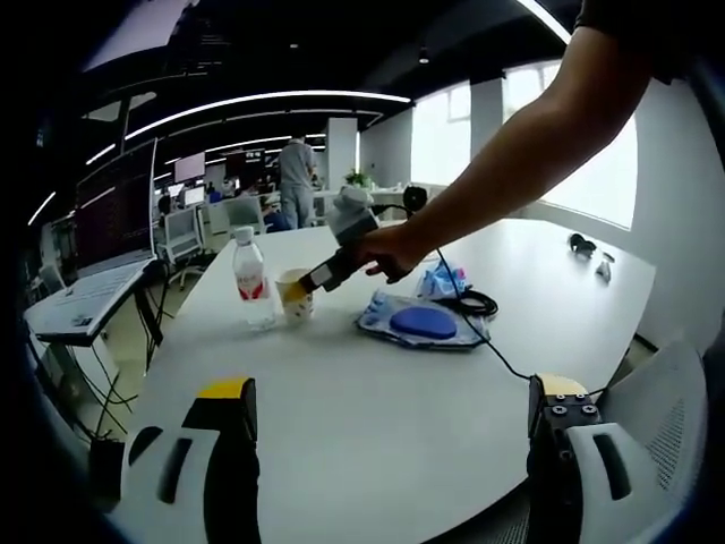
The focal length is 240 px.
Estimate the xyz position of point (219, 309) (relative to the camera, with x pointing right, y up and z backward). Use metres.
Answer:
(-0.359, -0.067, -0.422)

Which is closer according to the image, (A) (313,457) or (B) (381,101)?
(A) (313,457)

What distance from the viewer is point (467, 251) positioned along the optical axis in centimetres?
79.9

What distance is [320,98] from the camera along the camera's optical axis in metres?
3.826

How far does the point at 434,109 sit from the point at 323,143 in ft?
10.226

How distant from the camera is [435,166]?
3.904 metres

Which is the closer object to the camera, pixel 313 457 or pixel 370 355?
pixel 313 457

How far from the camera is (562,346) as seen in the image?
327 mm

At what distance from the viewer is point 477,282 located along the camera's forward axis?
567 millimetres

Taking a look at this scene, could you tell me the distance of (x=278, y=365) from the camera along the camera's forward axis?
0.304 meters

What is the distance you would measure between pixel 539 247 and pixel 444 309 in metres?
0.771

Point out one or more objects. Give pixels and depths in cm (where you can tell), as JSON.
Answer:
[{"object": "laptop", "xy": [91, 297]}, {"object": "cloth", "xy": [421, 323], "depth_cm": 38.9}, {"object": "white table", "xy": [374, 397], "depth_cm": 26.5}, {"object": "blue-white pack", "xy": [440, 281], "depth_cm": 45.6}, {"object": "bottle", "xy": [249, 279], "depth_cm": 33.1}, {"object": "black cable coil", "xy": [474, 303]}]

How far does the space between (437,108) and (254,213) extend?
3.553m

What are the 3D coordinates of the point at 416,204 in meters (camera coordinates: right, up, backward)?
(0.344, 0.844, -2.626)

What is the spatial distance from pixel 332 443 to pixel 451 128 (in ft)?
13.888

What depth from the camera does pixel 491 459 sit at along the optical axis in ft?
0.578

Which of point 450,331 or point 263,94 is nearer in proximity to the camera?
point 450,331

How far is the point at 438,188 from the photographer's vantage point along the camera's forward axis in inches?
102.22
